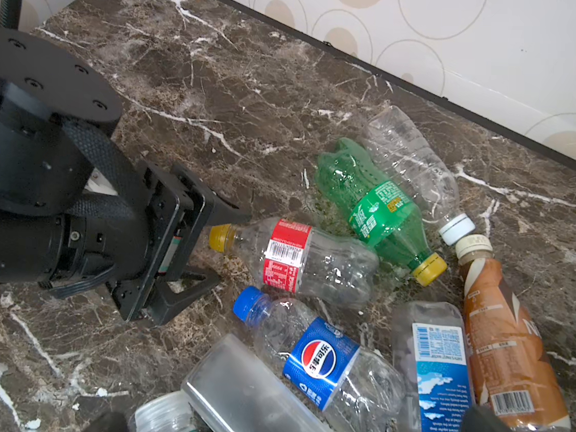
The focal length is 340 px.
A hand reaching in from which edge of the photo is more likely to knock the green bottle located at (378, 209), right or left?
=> right
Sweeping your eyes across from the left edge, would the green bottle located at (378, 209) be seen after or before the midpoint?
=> after
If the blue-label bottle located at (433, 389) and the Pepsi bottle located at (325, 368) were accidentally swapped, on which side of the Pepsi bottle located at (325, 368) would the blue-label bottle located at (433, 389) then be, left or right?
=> left
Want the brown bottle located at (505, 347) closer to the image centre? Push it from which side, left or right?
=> right
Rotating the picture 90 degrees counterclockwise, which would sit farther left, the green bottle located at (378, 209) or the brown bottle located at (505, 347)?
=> the green bottle
